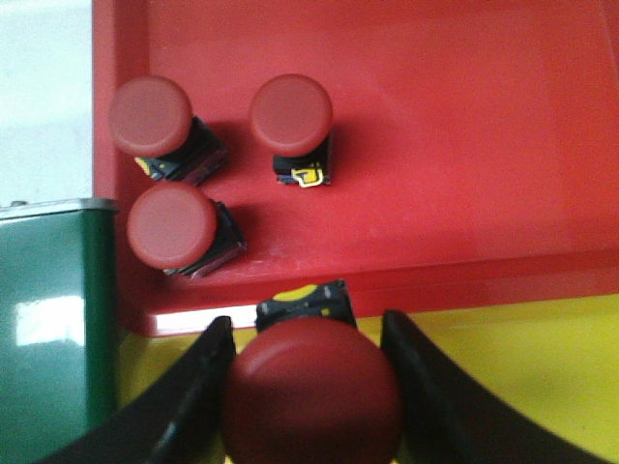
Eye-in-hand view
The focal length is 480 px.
(1) how far is it the spot at pixel column 238, row 182 to the spot at pixel column 284, row 249
Report lengths in centimetres. Tell me briefly.
Solution: The distance is about 4.9 centimeters.
(2) Give the depth of the spot at pixel column 44, row 373 relative to the camera. Report lengths in centimetres. Tell me briefly.
Solution: The depth is 20.5 centimeters.
(3) Could you work out the distance between the spot at pixel column 102, row 302 and the spot at pixel column 218, row 304 in centimetres? Tell me briefly.
Solution: approx 5.5 centimeters
(4) Camera distance of the spot at pixel column 284, row 249 in centimetres? Tell me briefly.
Solution: Roughly 27.4 centimeters.
(5) what is distance of the spot at pixel column 440, row 424 to the camera
Report lengths in centimetres. Tell me briefly.
Solution: It's about 7.2 centimeters away.
